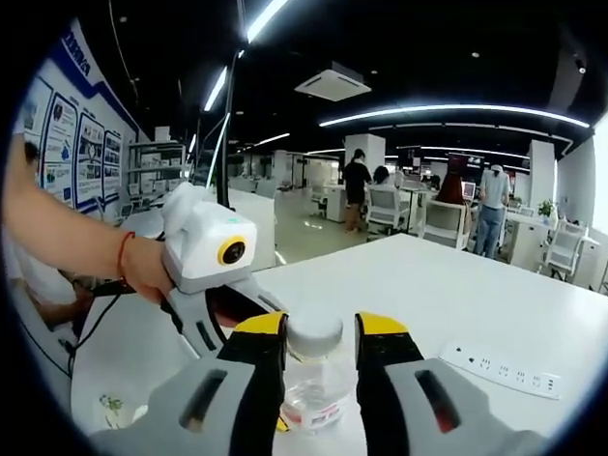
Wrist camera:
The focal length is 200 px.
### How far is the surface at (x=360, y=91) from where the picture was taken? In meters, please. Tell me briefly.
Depth: 2.72 meters.

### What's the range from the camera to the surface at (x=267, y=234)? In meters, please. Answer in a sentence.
The depth is 2.03 meters.

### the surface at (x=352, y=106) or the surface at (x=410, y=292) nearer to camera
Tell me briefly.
Looks like the surface at (x=410, y=292).

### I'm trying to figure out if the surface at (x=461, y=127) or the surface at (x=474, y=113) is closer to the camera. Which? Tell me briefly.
Closer: the surface at (x=474, y=113)

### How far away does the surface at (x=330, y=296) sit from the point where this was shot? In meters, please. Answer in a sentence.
I'd say 0.43 meters.

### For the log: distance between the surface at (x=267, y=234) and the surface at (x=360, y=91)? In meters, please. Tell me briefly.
Straight line: 2.73 meters.

